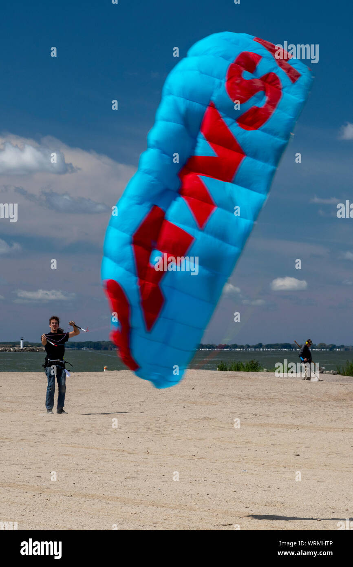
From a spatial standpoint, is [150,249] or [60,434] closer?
[150,249]

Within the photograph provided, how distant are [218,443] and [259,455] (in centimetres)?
120

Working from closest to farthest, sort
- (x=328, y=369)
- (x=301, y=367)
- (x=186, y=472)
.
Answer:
(x=186, y=472), (x=301, y=367), (x=328, y=369)

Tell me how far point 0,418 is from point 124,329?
9.51 meters

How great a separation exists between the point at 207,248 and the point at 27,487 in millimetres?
4658

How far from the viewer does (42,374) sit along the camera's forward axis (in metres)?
22.6

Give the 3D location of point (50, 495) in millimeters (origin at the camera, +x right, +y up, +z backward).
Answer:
(-1647, -2771, -7559)

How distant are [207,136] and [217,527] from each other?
4185mm

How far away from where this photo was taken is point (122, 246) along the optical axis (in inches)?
207

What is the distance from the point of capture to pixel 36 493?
763 centimetres

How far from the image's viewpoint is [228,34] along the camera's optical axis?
617 centimetres

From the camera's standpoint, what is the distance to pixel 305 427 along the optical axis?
13.3 m

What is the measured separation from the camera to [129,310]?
518 centimetres

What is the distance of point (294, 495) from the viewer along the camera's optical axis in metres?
7.90

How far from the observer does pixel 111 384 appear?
63.2 ft

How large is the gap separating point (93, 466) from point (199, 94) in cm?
619

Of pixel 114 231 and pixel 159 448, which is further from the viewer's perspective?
pixel 159 448

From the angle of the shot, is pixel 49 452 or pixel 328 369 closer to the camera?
pixel 49 452

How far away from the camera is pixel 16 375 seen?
72.1ft

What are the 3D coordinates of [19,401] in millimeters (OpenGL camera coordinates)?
(-4324, -3256, -15969)

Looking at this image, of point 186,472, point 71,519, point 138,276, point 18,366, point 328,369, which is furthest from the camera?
point 18,366

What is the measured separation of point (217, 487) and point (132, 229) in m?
4.66

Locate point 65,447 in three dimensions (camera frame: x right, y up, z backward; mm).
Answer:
(-2024, -2982, -10547)
